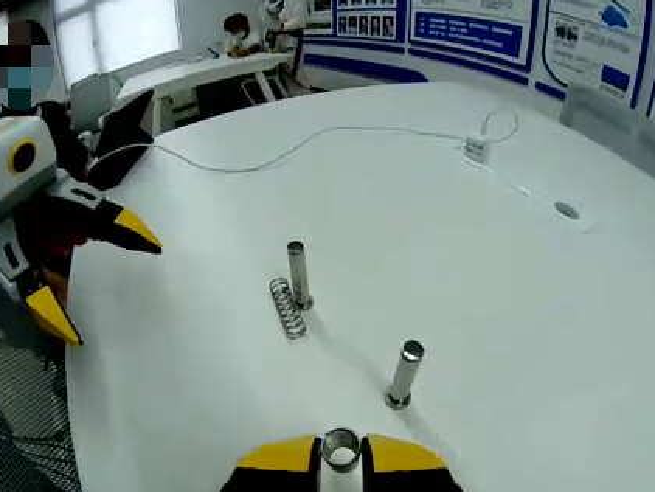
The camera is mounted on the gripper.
From the viewpoint of this photo, pixel [163, 64] is 132 in away.
The vector from pixel [489, 86] to pixel [525, 433] has a length of 99 in.
Depth comparison of pixel [489, 86] and pixel [519, 399]: the farther is pixel [489, 86].
The z-distance from the camera to pixel [525, 433] is 6 in.
In this image, the depth of pixel [273, 264] is roughly 12 in.
The estimated depth of pixel [422, 401] from the camera is 7 in.
Seen from the camera, pixel [166, 110] lies at a depth of 88 in.
The segment joining pixel [519, 399] and pixel [422, 401] has a length of 3 in.
